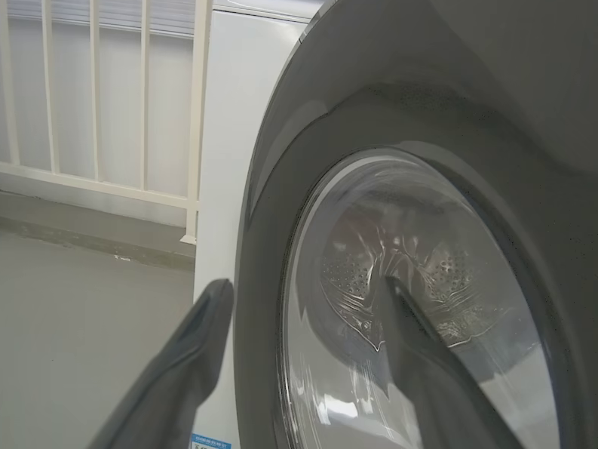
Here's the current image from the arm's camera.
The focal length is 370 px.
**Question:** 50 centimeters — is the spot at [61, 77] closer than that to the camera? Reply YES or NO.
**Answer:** NO

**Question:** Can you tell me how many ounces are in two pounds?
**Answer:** 32 ounces.

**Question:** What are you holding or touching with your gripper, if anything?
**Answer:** I don't appear to be holding anything between my fingers.

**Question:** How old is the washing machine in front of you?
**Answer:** I can't tell the washing machine's age from this photo.

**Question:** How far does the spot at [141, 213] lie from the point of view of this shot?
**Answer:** 133.5 centimeters

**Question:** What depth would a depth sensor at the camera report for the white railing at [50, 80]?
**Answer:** 116.4 centimeters

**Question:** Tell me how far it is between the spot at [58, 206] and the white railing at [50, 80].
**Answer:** 41.8 centimeters

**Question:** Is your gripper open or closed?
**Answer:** It's open.

